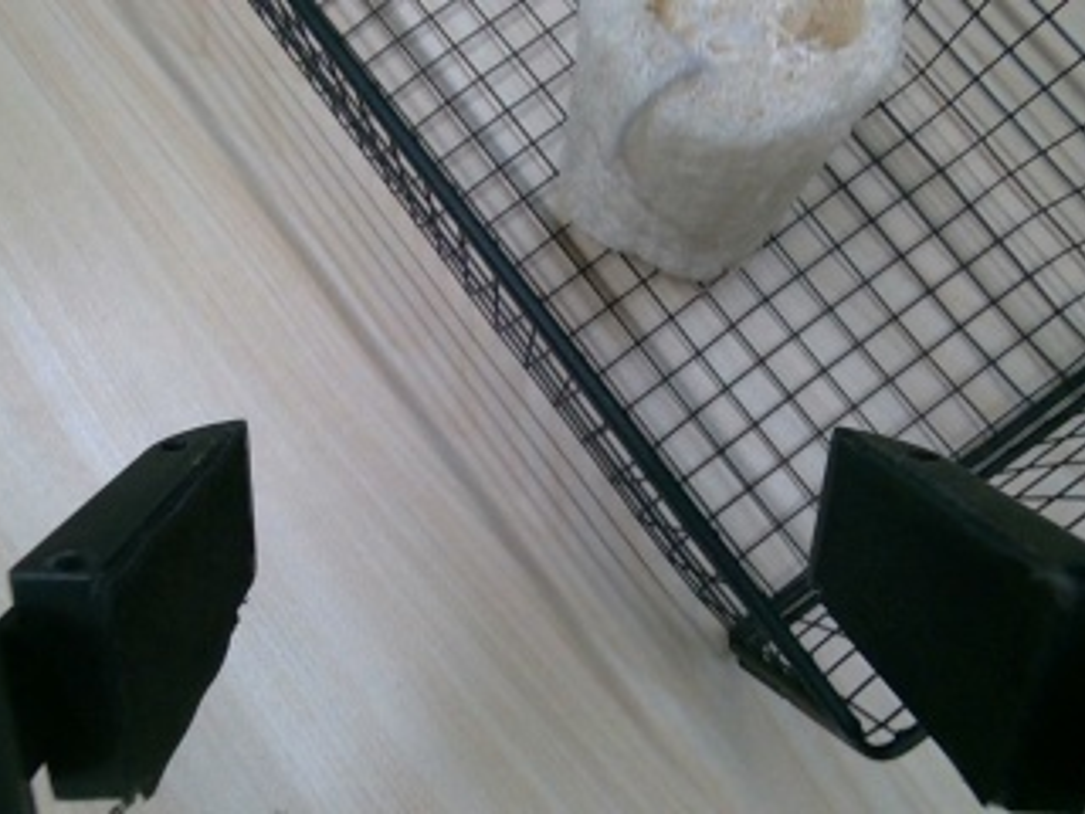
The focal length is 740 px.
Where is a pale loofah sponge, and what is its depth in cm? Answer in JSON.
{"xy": [727, 86], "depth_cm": 13.1}
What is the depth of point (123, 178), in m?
0.23
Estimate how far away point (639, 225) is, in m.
0.18
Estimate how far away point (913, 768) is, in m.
0.20
